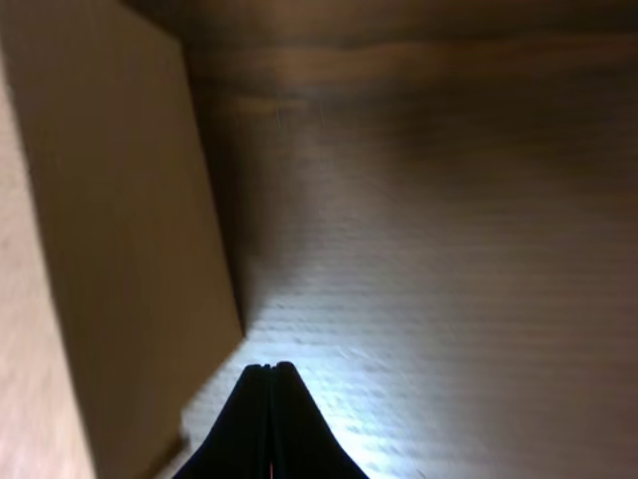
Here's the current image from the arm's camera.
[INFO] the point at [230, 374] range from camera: 0.189 meters
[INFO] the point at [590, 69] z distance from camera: 0.154 meters
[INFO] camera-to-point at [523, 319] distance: 0.168 meters
